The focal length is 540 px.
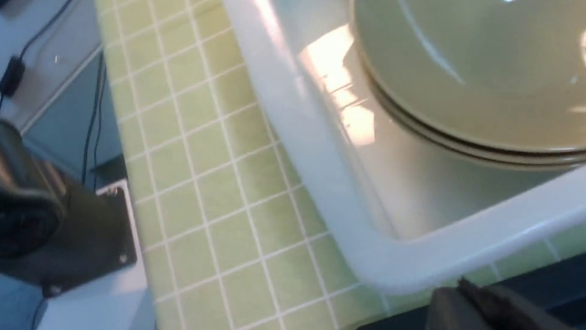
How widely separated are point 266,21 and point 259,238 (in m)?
0.18

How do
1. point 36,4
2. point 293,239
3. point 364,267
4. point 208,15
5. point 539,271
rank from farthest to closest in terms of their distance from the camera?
point 36,4
point 208,15
point 293,239
point 539,271
point 364,267

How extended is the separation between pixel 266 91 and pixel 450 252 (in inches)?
5.48

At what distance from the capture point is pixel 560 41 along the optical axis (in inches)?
14.73

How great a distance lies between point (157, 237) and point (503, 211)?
307mm

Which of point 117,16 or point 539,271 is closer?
point 539,271

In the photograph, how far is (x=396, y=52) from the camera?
0.35 m

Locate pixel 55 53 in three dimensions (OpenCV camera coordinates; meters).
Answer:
(-0.378, -0.177, 0.858)

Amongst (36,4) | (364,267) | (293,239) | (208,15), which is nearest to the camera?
(364,267)

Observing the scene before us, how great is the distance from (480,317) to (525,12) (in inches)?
13.65

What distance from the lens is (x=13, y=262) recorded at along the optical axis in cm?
40.3

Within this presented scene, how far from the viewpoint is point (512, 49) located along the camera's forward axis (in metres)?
0.38

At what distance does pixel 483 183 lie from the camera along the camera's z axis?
0.40 m

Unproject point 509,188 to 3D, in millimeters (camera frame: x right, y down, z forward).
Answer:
(155, 17, 396)

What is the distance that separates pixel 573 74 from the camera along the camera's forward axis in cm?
36.2

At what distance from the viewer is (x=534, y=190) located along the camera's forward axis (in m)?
0.25

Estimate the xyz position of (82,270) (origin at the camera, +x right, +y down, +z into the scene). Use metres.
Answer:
(-0.183, 0.091, 0.460)

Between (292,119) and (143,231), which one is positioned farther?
(143,231)

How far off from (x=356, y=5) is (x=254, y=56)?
0.08 metres

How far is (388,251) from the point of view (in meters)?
0.26

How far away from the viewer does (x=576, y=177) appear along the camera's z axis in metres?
0.25

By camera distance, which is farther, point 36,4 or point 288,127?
point 36,4

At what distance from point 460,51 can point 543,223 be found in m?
0.17
